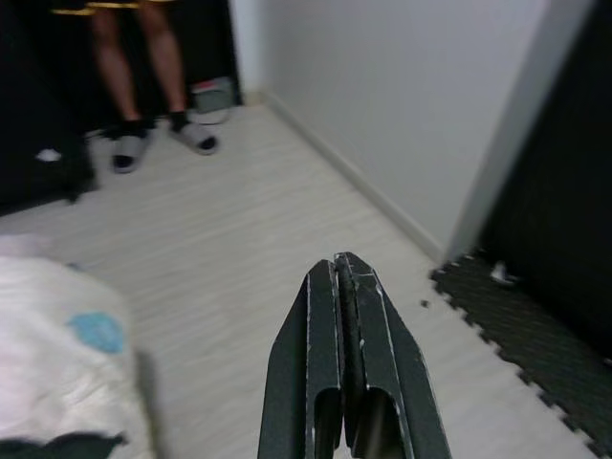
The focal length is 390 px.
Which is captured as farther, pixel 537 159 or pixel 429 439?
pixel 537 159

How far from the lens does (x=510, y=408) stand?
81.6 centimetres

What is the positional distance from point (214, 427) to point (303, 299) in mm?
856

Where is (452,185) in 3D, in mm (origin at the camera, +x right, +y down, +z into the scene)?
(335, -98, 917)

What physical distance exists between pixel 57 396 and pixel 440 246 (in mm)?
870

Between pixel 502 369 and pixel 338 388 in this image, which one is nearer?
pixel 338 388

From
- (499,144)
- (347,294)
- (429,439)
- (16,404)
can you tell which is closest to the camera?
(429,439)

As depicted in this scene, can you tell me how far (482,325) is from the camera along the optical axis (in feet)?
3.043

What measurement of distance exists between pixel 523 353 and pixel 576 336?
0.138 metres

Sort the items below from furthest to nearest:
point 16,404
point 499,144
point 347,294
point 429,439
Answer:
point 499,144
point 16,404
point 347,294
point 429,439

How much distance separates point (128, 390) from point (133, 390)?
0.011m

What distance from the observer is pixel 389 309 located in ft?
0.266

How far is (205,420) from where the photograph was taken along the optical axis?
826 mm

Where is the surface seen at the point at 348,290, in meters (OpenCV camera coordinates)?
(0.008, 0.014, 0.085)

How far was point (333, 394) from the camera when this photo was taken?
2.65 inches

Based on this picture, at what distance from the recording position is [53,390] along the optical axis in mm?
456

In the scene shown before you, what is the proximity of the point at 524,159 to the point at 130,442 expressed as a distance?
88.4 centimetres

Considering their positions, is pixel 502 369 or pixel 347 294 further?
pixel 502 369

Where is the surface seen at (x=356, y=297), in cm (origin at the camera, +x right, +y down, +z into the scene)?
(1.0, 1.5, 8.2)

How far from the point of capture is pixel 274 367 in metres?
0.074

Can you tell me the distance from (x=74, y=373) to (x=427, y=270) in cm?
84.4

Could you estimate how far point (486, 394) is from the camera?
83.6cm

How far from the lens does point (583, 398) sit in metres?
0.818
